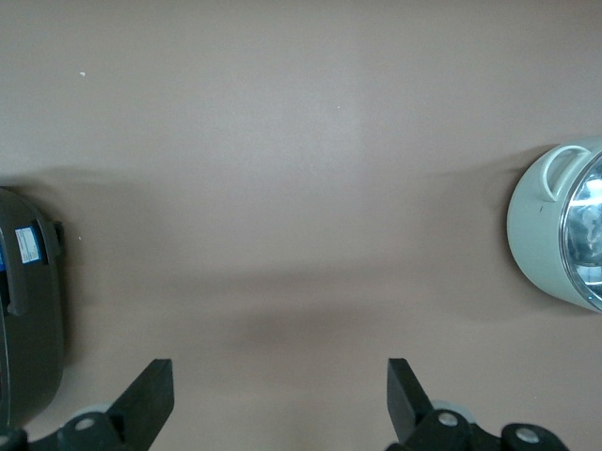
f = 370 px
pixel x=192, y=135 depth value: 54.4 cm
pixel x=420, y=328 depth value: 58.0 cm
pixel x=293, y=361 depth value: 58.2 cm
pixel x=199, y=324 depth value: 57.3 cm
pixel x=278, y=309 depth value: 57.3 cm
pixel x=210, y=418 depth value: 58.9 cm
